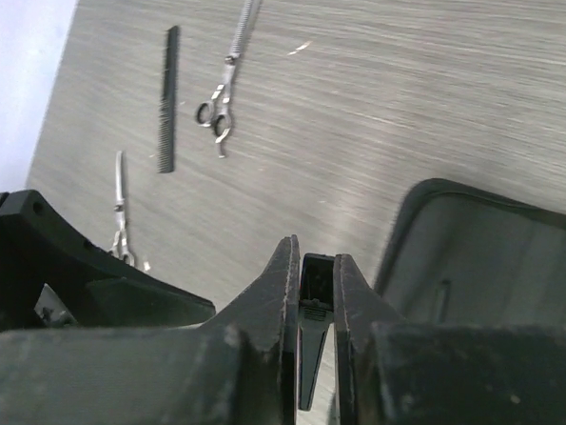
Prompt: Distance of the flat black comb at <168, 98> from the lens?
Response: approximately 48.6 cm

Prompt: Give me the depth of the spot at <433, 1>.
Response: approximately 30.8 cm

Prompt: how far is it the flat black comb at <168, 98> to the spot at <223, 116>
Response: approximately 9.3 cm

